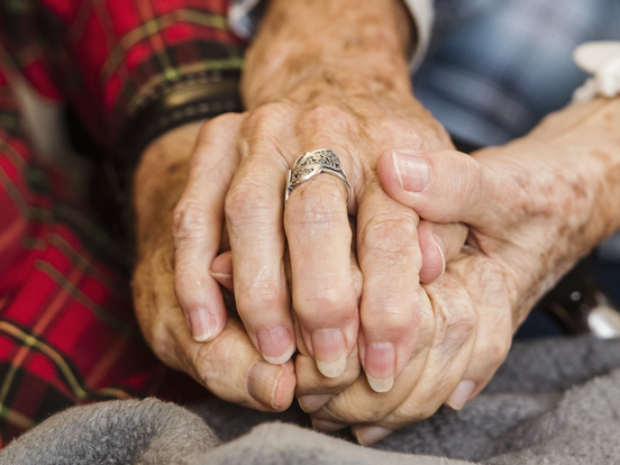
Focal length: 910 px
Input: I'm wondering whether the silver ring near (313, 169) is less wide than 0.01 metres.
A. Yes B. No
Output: B. No
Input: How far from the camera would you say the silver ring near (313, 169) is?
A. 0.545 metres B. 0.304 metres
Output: B. 0.304 metres
